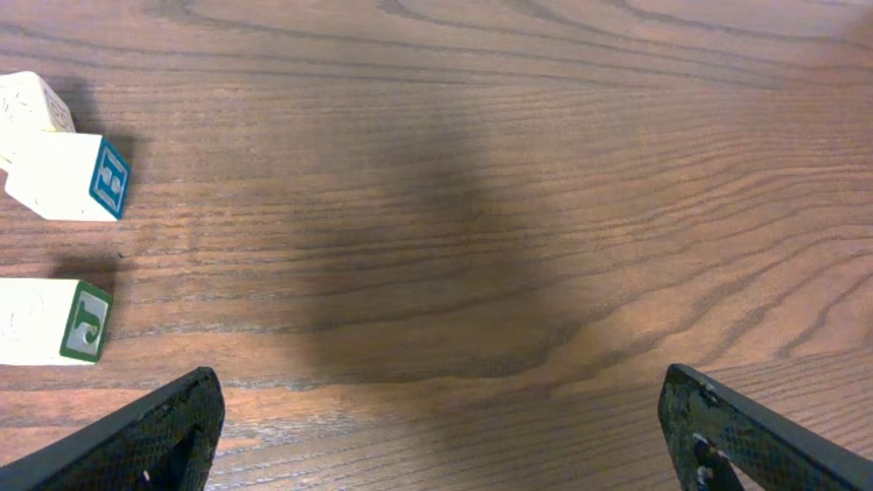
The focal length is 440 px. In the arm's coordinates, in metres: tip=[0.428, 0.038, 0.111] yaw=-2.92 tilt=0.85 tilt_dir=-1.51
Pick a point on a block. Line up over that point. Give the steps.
Block: pixel (52, 308)
Where the gripper would land: (386, 421)
Error right in the image ~ -0.133 m
Error up in the image ~ 0.037 m
Image right, in the arm's axes = (cos(yaw), sin(yaw)) = (cos(-2.92), sin(-2.92)) = (-0.976, -0.220)
Image up, in the arm's axes = (-sin(yaw), cos(yaw)) = (0.220, -0.976)
Move = error right * image right + error up * image up = -0.133 * (-0.976, -0.220) + 0.037 * (0.220, -0.976) = (0.138, -0.007) m
Goal = tip + move = (0.428, 0.038) + (0.138, -0.007) = (0.566, 0.031) m
Distance to move = sqrt(0.138**2 + (-0.007)**2) = 0.138 m
Lined up to begin with (within 0.02 m)? 0.138 >= 0.02, so no
